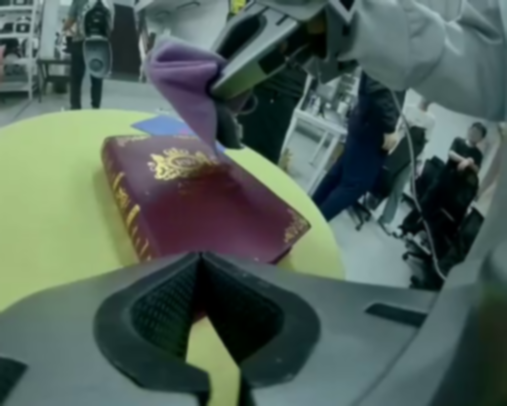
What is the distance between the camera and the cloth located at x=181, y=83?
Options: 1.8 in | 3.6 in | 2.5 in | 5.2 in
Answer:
5.2 in
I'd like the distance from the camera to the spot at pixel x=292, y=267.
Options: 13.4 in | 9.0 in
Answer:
9.0 in
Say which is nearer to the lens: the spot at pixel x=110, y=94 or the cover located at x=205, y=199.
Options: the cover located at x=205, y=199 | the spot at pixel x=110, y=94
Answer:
the cover located at x=205, y=199
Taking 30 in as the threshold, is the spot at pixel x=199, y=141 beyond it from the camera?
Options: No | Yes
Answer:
No
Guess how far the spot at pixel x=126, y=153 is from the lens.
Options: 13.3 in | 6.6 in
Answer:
6.6 in
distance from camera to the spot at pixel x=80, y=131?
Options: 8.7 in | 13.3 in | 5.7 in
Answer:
8.7 in
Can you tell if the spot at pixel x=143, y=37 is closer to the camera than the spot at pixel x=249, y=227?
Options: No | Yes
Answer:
No
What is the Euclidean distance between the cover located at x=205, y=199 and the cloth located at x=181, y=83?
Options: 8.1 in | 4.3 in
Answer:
4.3 in
